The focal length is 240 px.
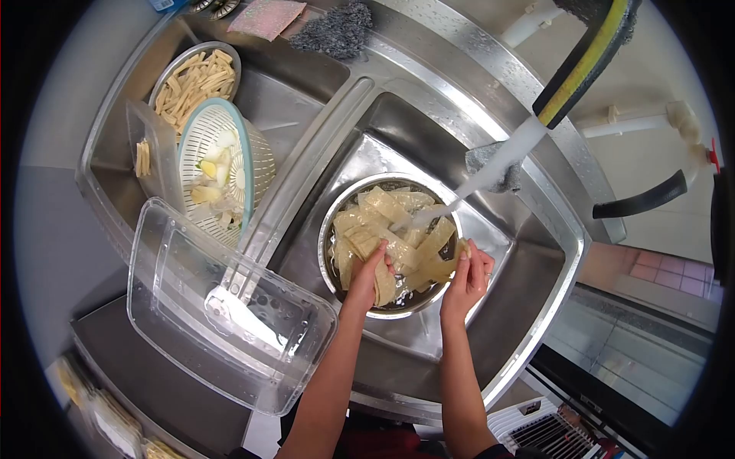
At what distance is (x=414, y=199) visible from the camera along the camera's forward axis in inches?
17.43

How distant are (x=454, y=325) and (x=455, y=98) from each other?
348mm

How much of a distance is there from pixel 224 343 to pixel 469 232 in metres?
0.571

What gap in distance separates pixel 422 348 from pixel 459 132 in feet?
1.713

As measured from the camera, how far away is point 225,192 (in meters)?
0.426

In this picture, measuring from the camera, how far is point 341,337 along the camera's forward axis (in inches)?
12.44

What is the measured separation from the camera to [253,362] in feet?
0.949

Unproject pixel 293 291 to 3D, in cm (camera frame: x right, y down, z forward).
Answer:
(-8.9, 7.1, 24.8)

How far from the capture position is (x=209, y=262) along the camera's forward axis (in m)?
0.268

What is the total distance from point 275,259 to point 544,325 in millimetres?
611

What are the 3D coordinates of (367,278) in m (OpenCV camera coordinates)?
(-0.008, 0.082, 0.375)

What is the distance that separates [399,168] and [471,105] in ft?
0.703

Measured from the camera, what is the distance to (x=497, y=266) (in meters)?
0.603

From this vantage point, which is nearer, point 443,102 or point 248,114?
point 443,102

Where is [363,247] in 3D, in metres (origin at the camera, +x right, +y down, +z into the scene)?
(-0.015, 0.032, 0.402)

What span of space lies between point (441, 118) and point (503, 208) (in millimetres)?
356

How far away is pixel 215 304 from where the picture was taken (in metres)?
0.275

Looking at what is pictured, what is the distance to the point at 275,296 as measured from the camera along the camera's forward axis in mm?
293

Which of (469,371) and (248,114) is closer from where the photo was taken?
(469,371)

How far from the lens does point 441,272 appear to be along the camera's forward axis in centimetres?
46.6

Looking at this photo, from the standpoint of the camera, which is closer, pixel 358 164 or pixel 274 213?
pixel 274 213
